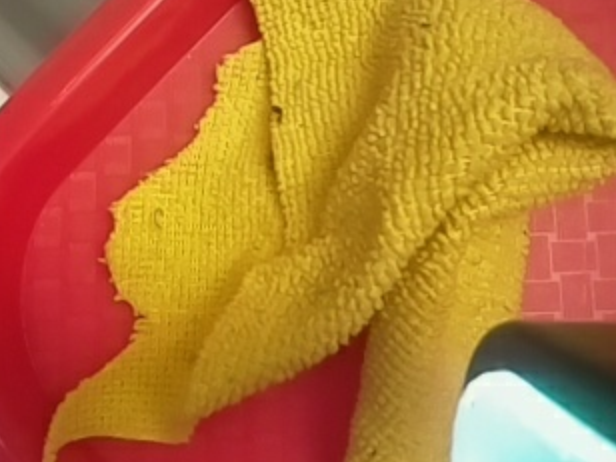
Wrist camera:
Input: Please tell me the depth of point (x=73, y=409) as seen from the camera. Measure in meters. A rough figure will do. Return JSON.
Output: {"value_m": 0.14}
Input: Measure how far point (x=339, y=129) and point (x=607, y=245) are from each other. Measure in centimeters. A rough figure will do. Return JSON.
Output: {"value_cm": 7}
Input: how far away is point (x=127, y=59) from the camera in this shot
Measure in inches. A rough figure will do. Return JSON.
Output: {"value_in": 6}
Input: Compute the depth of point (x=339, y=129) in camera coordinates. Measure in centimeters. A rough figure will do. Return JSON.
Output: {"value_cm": 14}
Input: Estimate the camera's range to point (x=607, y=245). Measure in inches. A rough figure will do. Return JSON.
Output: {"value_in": 6}
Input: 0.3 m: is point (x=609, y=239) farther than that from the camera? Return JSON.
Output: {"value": false}
